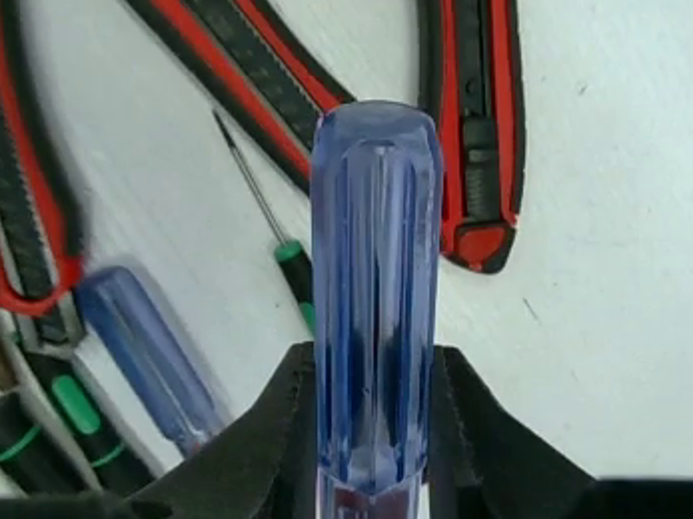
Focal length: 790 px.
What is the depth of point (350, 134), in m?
0.12
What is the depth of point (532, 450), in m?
0.09
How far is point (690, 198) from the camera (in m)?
0.30
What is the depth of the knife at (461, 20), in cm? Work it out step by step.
True span: about 3.1 cm
Edge pixels: (418, 24), (515, 17)
Apparent span = sqrt((515 - 418)^2 + (24 - 17)^2) = 97 px
Distance = focal length * true span / apparent span = 790 * 3.1 / 97 = 25.2 cm
